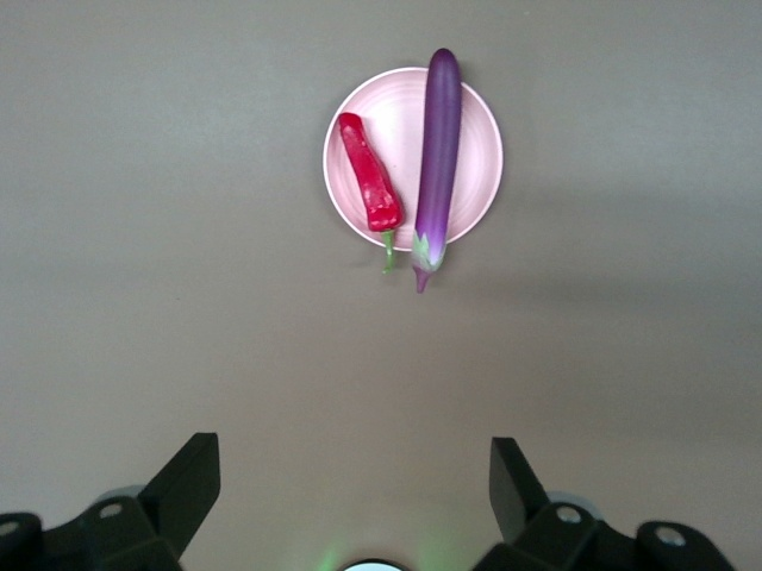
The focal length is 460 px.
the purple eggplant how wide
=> 3.4 centimetres
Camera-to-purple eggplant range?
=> 46.4 centimetres
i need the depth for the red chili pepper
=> 50.6 centimetres
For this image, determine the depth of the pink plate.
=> 51.2 centimetres
